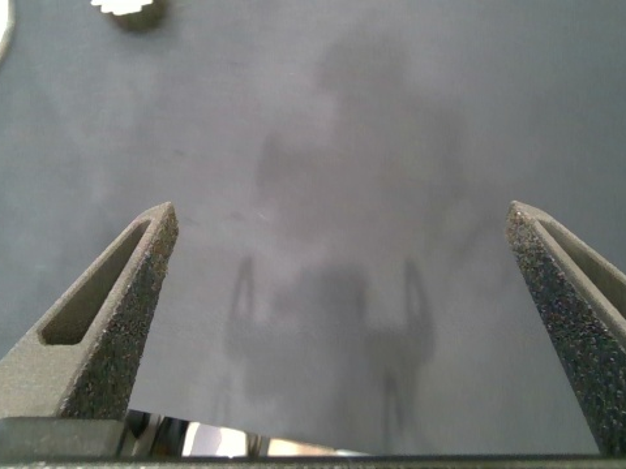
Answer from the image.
Operator: Taking depth into account, what's the distance between the spot at (390,116) and the spot at (277,74)? (in millimeters) Number only.
Robot: 79
Operator: Where along the depth axis is the spot at (457,400), counting from the camera? (in millimeters) Number only.
Robot: 268
Operator: How far is the spot at (582,31) from me, looking through this camera? (in millimeters) Number only.
Robot: 280
Operator: Guess how far the spot at (273,272) is from the lens. (in millimeters) Number only.
Robot: 272
Operator: How far away does the spot at (277,74) sit from the point where this was shot? (in millimeters) Number only.
Robot: 278
